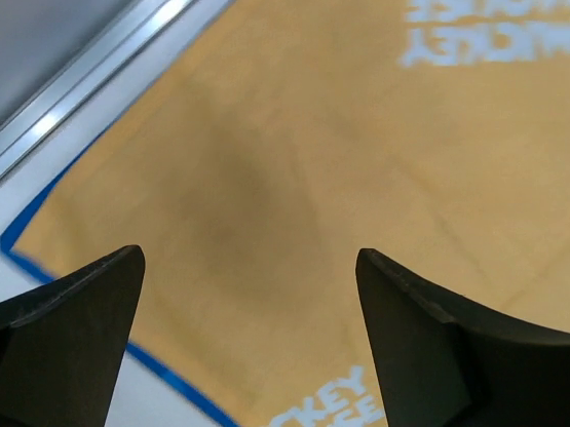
Work out how far the placemat near (x=332, y=161) is from the camera's viewpoint.
Answer: 10.4 in.
what is distance of the spot at pixel (x=313, y=336) to the camera
Answer: 11.4 in.
Check whether the distance from the camera to the spot at pixel (x=531, y=89) is below 20 in. (Y/N)
Answer: Y.
Quick check: how far is the spot at pixel (x=57, y=283) from the placemat near (x=332, y=161)?
Answer: 7.7 in.
